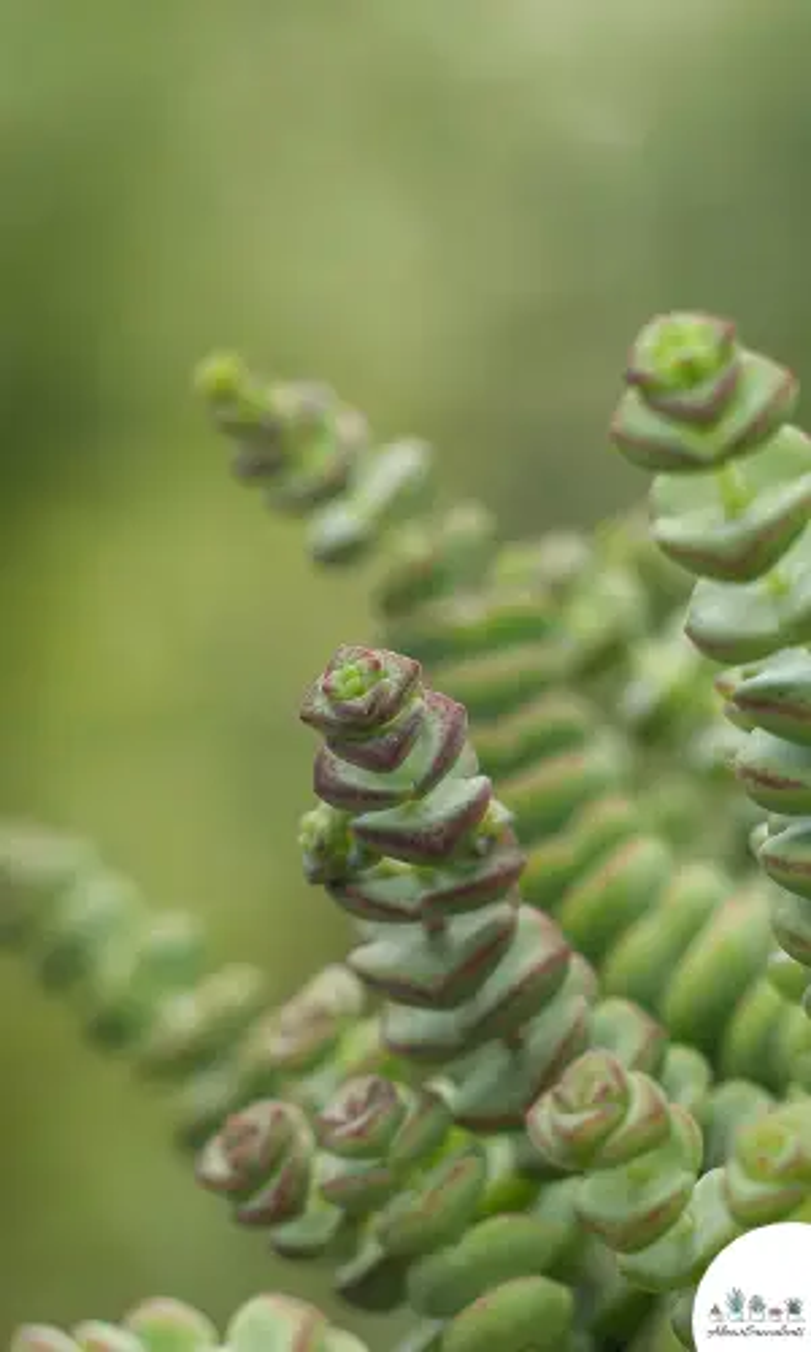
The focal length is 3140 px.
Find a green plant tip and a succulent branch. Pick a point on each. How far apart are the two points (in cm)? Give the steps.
Green plant tip: at (682, 352), depth ≈ 19.6 cm
Succulent branch: at (436, 890), depth ≈ 21.5 cm
Difference in the image plane ≈ 3.8 cm
Depth difference = 21.5 - 19.6 = 1.9 cm
Distance = √(difference in the image plane² + depth difference²) = √(3.8² + 1.9²) = 4.2 cm
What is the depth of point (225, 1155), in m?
0.231
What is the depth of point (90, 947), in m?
0.296
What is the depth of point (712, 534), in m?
0.199
